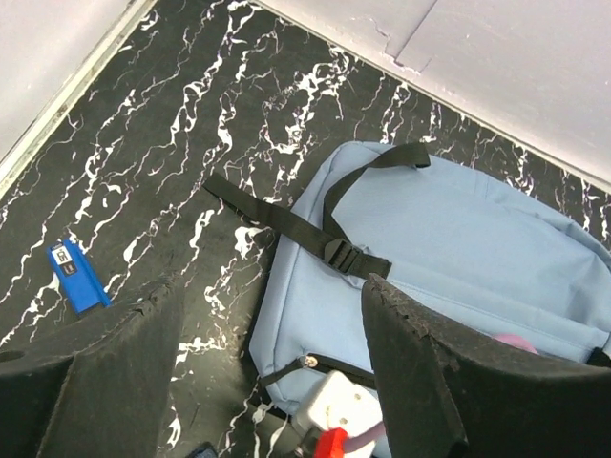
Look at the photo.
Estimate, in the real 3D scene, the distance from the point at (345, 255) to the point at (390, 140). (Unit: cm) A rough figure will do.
25
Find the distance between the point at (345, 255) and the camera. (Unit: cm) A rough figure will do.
42
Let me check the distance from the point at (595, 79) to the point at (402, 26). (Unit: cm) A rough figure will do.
27
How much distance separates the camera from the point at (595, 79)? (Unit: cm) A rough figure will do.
58
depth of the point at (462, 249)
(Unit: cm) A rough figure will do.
46
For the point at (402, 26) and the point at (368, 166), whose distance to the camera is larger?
point at (402, 26)
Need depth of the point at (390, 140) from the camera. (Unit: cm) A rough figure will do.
61
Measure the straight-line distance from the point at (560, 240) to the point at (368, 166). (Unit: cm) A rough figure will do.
25
